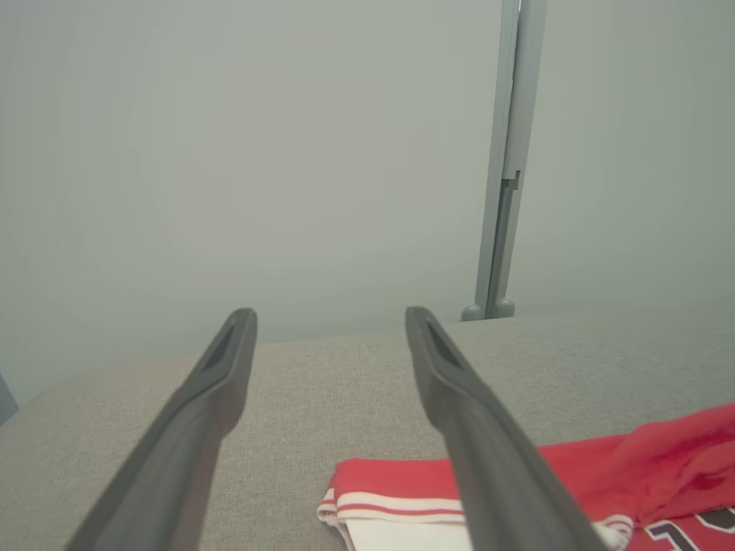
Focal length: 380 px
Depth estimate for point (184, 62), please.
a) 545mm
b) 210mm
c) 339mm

a

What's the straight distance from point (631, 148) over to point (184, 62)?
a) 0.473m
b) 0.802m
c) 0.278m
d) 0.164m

b

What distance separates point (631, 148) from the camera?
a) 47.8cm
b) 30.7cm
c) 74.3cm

c

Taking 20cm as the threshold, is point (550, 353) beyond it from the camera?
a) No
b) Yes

b

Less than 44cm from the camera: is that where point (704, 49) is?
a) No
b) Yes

a

